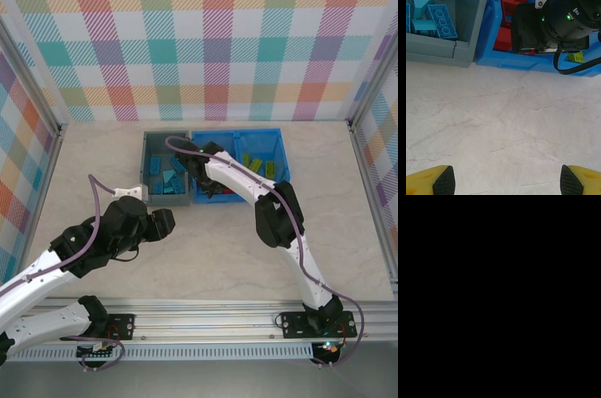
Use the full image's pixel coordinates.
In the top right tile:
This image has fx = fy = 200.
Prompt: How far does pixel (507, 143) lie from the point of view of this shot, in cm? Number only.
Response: 35.5

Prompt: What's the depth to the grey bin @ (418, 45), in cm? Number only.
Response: 27.1

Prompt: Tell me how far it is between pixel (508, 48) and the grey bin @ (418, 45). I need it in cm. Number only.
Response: 17.6

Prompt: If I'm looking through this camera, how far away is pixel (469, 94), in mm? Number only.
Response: 348

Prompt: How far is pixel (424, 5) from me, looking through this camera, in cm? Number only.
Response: 31.8

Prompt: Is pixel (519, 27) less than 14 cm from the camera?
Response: No

